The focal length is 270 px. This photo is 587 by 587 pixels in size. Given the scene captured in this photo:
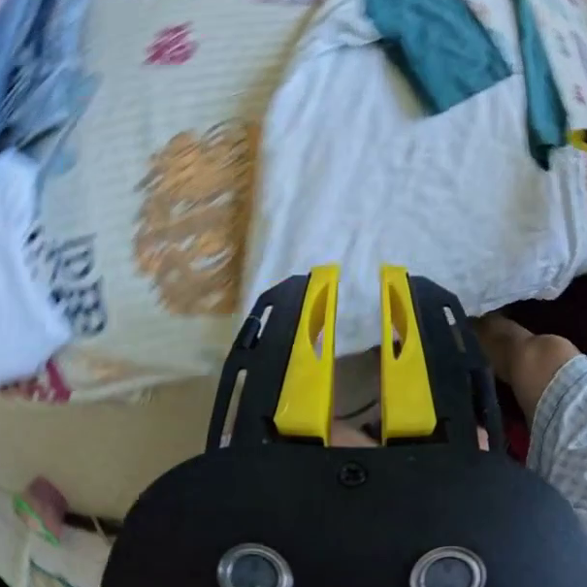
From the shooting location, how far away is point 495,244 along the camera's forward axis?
211mm

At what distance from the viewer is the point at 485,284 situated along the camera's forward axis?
0.218m

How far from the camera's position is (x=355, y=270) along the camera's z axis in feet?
0.637

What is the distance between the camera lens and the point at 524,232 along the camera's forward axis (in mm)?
217

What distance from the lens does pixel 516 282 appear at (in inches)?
8.90

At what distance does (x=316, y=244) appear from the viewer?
0.615ft

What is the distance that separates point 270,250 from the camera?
0.604ft
